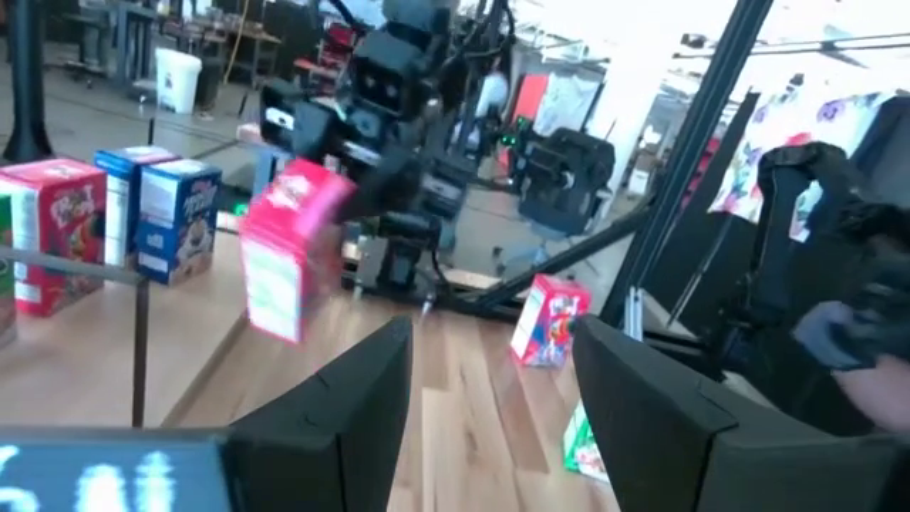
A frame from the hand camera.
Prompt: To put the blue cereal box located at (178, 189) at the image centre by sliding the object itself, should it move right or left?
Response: Right

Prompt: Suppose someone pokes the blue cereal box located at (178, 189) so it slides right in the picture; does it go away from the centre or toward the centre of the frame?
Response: Toward the centre

